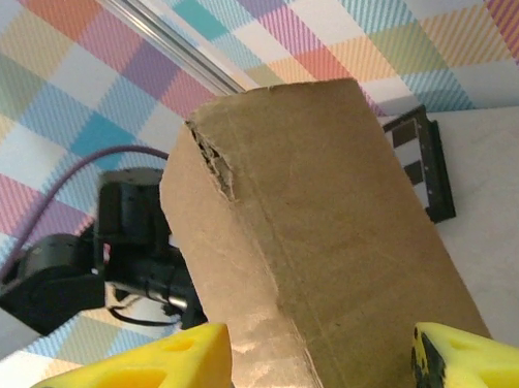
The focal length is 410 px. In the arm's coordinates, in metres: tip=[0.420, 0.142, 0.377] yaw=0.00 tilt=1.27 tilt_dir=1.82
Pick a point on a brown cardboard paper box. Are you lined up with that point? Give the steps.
Brown cardboard paper box: at (312, 249)
Going straight down, the gripper lands at: (320, 344)
Offset right in the picture ≈ 0.004 m
Offset up in the picture ≈ 0.020 m
Picture right, in the arm's axes = (cos(yaw), sin(yaw)) = (cos(0.00), sin(0.00)) = (1.000, 0.000)
Picture up, in the arm's axes = (-sin(yaw), cos(yaw)) = (0.000, 1.000)
Move = offset right * picture right + offset up * picture up = 0.004 * (1.000, 0.000) + 0.020 * (0.000, 1.000) = (0.004, 0.020) m
Goal = tip + move = (0.420, 0.142) + (0.004, 0.020) = (0.424, 0.162) m
Distance to move = sqrt(0.004^2 + 0.020^2) = 0.02040 m
Lined up (within 0.02 m)? 0.02040 >= 0.02, so no
